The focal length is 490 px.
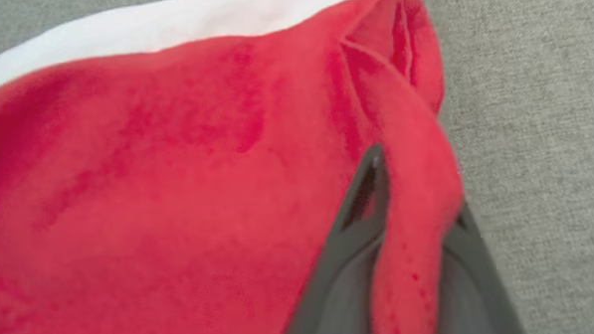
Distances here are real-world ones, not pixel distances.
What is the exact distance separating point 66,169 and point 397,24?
0.348 feet

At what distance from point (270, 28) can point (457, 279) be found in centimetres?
11.5

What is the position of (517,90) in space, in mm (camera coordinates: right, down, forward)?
(67, -23, 141)

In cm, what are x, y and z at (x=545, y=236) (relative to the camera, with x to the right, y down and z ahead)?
(6.6, 1.9, 12.4)

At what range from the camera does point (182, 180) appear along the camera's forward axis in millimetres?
147

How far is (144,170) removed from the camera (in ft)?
0.504

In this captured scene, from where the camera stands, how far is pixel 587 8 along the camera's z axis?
146 mm

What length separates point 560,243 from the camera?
4.81 inches

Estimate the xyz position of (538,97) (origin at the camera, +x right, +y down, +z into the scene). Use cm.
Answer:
(7.3, -2.0, 13.8)

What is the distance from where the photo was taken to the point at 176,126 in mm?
154

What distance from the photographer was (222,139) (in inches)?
5.88

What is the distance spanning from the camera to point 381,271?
0.248 feet

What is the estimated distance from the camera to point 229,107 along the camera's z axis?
151 millimetres

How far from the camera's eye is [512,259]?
4.87 inches

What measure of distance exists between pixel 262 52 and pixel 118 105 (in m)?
0.045
